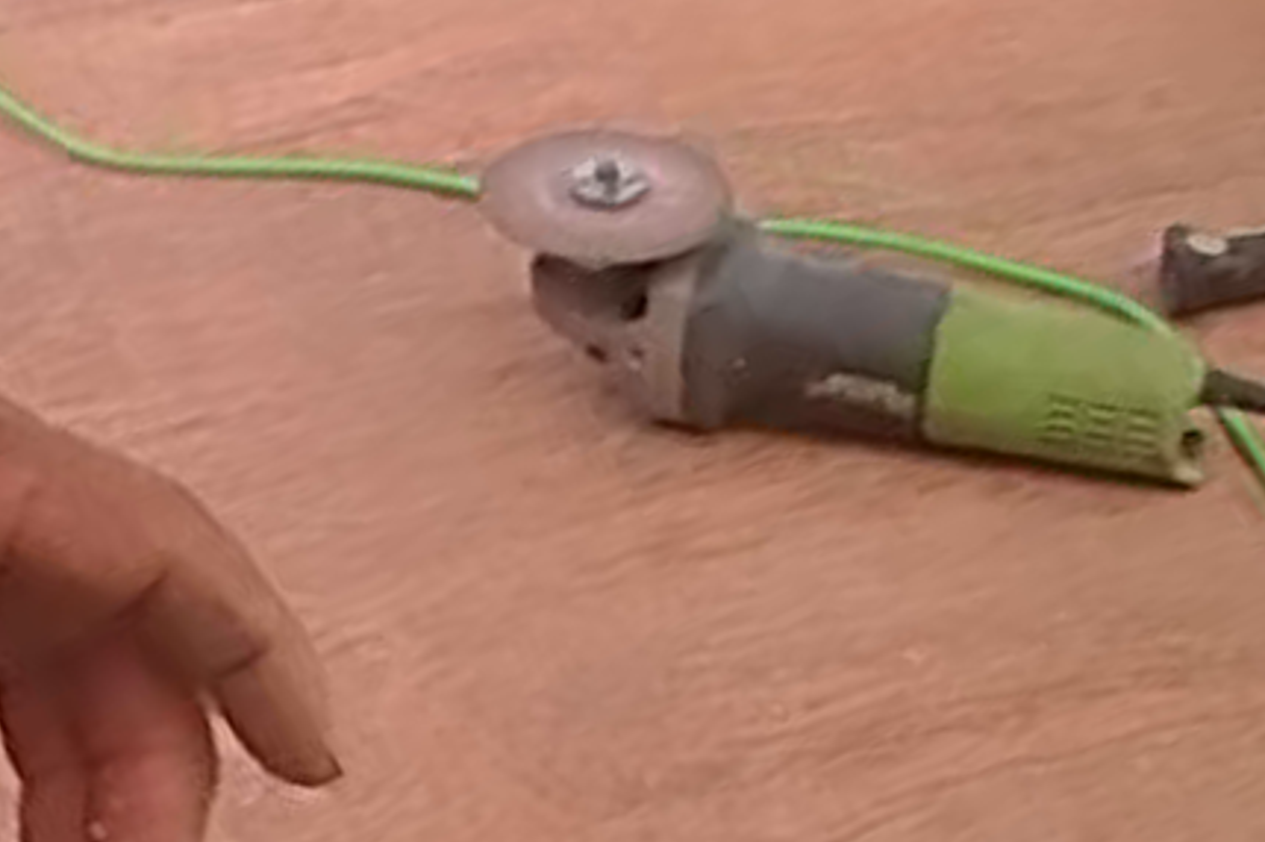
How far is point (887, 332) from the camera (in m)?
0.87
